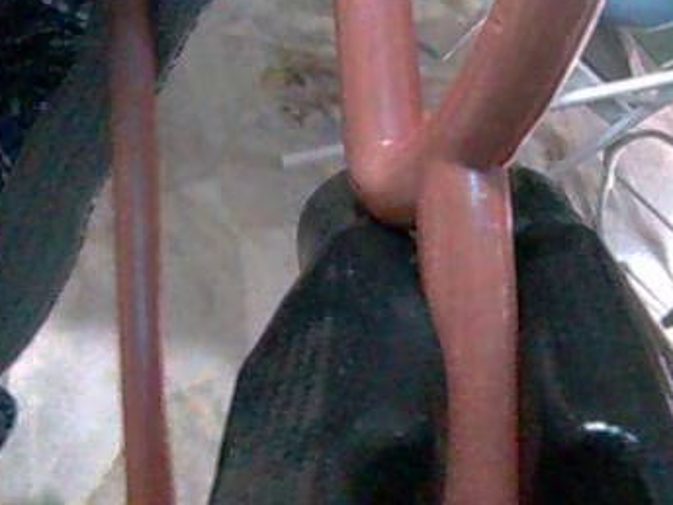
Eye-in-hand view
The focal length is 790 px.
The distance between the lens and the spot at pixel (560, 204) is 3 inches.
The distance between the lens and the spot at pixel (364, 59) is 3 inches.
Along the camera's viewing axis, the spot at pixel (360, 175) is 3 inches out.
